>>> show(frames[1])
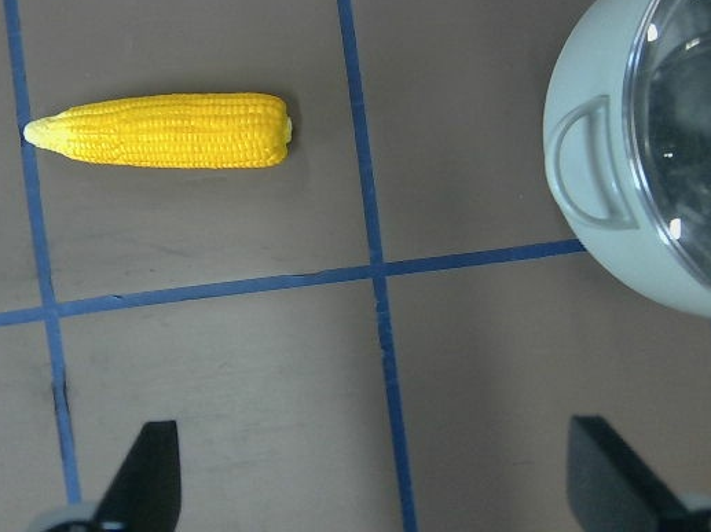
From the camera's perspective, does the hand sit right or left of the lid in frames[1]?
left
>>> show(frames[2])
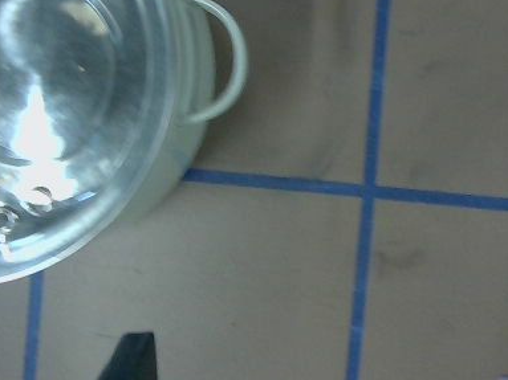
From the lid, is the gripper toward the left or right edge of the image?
right
